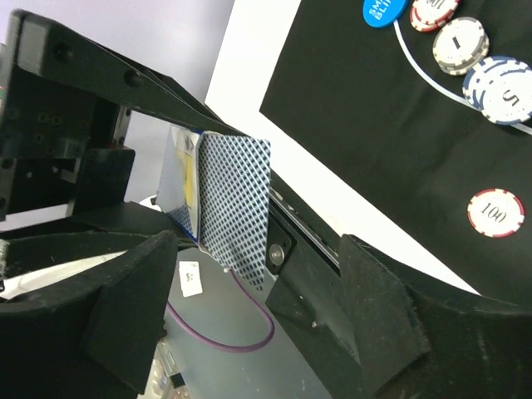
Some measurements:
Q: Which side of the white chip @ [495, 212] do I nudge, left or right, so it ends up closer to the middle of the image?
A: right
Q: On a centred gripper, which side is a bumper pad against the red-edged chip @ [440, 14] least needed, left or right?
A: left
